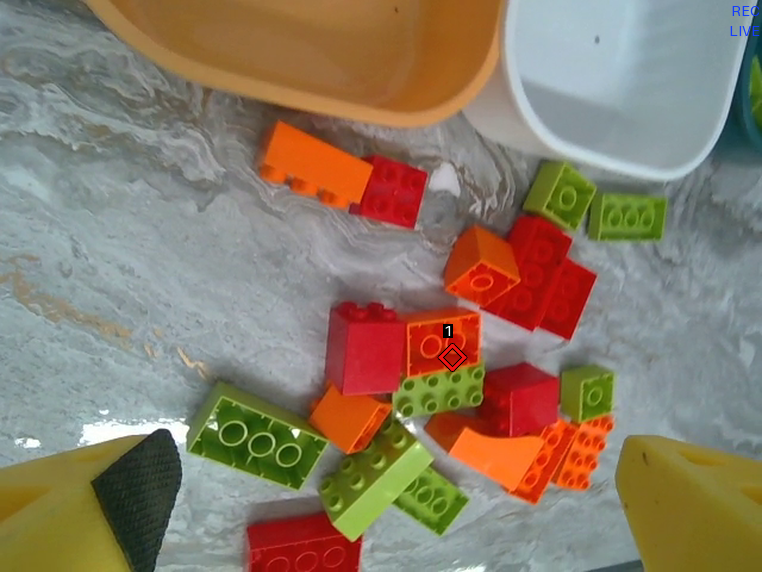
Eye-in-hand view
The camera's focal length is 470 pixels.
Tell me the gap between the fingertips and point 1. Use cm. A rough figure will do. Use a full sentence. From the end effector fingertips to point 1 it is 18 cm.
